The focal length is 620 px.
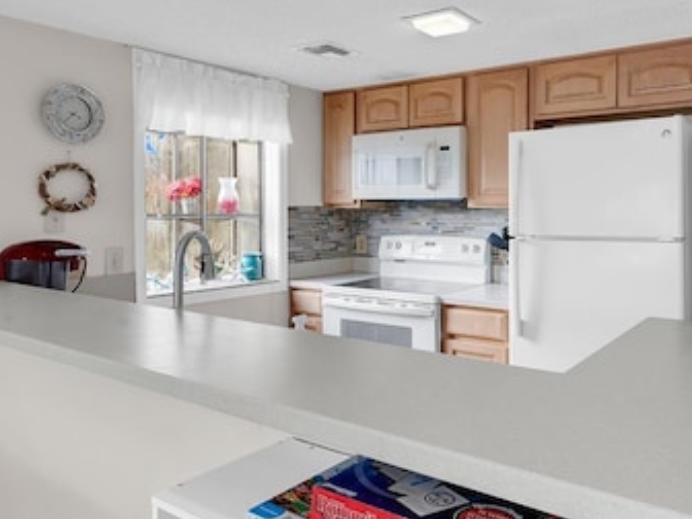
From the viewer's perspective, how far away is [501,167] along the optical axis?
3254 mm

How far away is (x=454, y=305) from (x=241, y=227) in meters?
1.37

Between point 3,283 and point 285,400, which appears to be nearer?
point 285,400

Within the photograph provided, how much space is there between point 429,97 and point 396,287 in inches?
44.0

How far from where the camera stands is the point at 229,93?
10.8 ft

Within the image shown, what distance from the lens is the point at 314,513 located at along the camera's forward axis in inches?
38.3

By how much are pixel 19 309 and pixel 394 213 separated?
109 inches

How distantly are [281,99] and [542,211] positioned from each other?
1725 mm

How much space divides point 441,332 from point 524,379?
2277 mm

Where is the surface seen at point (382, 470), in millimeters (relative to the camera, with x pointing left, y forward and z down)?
(-62, 1049, 342)

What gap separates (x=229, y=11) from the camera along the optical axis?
2312 millimetres

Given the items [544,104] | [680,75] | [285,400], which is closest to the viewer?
[285,400]

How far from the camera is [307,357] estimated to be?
1.17 metres

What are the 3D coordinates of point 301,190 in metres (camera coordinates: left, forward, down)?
(0.27, 3.88, -0.44)

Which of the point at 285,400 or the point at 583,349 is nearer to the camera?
the point at 285,400

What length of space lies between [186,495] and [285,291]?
8.74 ft

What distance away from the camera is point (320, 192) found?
13.2 feet

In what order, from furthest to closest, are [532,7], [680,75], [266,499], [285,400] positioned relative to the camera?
[680,75] → [532,7] → [266,499] → [285,400]

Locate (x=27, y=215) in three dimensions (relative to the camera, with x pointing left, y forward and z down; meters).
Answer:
(1.27, 2.56, -0.19)

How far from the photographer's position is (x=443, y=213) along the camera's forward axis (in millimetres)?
3920

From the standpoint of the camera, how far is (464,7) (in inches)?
86.8

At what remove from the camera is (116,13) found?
92.8 inches

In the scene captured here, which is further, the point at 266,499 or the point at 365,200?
the point at 365,200
